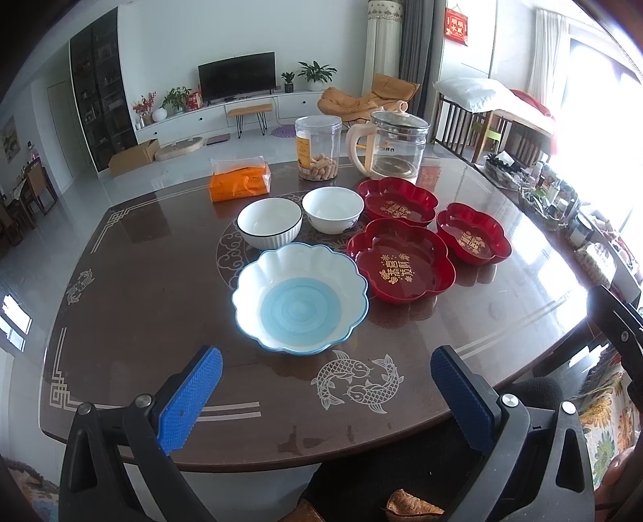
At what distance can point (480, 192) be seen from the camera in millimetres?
625

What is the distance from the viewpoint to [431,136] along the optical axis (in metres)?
2.148

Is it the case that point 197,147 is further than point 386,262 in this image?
Yes

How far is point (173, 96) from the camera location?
1.833m

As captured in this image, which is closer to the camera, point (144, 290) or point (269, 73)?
point (144, 290)

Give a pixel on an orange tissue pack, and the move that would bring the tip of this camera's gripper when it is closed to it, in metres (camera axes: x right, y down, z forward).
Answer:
(240,181), offset (-0.198, -0.257, 0.393)

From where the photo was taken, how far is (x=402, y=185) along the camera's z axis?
0.540m

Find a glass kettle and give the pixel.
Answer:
[396,147]

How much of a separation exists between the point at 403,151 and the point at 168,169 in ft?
7.549

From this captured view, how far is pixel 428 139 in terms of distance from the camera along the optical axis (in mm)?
2192

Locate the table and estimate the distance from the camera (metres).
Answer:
(141, 281), 0.383 metres

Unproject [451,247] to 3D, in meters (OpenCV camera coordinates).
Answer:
(0.243, -0.056, 0.432)

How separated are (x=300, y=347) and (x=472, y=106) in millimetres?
1958

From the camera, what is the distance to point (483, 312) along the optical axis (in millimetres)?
355

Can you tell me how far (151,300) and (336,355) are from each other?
1.086ft

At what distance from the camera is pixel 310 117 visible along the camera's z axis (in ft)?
1.735

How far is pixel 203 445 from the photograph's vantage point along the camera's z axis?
225mm

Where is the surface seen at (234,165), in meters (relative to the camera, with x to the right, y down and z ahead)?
(-0.210, -0.257, 0.507)

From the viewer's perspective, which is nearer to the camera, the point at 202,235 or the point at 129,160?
the point at 202,235

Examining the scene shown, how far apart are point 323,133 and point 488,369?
0.576 m
